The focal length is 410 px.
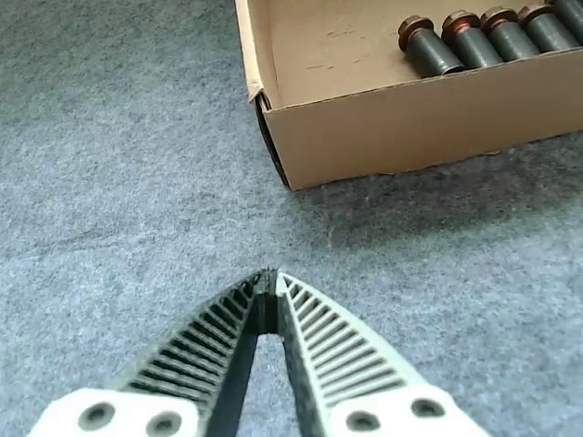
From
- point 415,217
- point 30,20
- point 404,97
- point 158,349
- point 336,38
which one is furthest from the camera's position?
point 30,20

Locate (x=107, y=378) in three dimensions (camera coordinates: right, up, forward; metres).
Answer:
(-0.071, -0.066, 0.166)

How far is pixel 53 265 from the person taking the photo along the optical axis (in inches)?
7.63

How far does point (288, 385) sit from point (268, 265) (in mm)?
49

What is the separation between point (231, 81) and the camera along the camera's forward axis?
9.15 inches

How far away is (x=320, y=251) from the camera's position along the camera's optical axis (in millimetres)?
177

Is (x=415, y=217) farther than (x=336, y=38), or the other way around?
(x=336, y=38)

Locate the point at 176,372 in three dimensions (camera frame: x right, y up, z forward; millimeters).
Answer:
(-22, -33, 85)

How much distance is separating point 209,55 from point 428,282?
177 millimetres

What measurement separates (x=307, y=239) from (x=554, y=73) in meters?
0.112

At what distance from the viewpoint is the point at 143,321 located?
6.88 inches

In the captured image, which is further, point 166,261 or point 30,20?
point 30,20

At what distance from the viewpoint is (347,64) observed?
0.219 m

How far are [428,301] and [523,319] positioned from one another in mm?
33

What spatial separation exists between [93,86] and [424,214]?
20.1 cm

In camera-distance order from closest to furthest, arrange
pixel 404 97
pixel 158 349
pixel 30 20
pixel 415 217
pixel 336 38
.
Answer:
pixel 158 349 → pixel 404 97 → pixel 415 217 → pixel 336 38 → pixel 30 20

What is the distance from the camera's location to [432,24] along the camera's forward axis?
0.678 ft

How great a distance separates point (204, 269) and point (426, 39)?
154mm

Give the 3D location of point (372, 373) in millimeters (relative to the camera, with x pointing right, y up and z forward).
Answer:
(18, -33, 85)

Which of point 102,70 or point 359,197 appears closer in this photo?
point 359,197

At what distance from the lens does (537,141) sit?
0.605 ft

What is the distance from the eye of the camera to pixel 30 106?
0.242 meters

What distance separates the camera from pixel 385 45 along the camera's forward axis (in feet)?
0.726
